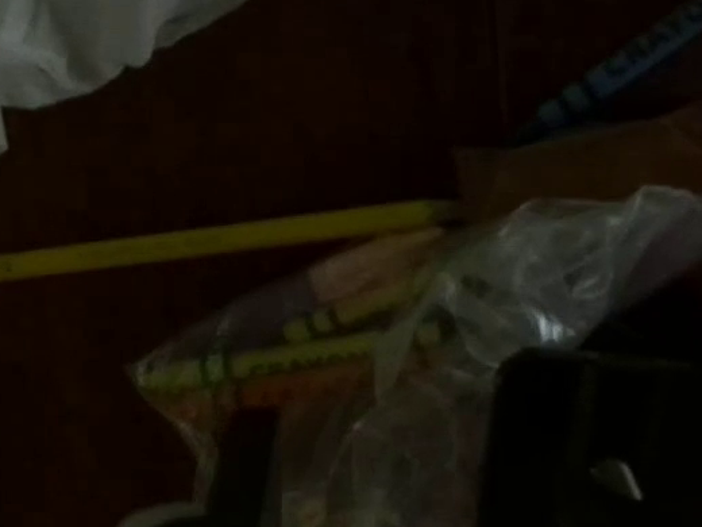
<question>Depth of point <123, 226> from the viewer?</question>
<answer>27.2 cm.</answer>
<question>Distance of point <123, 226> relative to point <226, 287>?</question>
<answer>3.2 cm.</answer>
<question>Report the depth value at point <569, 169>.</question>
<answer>23.7 cm.</answer>
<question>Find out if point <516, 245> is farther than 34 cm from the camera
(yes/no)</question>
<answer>No.</answer>
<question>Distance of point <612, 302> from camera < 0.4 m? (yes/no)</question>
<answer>Yes.</answer>
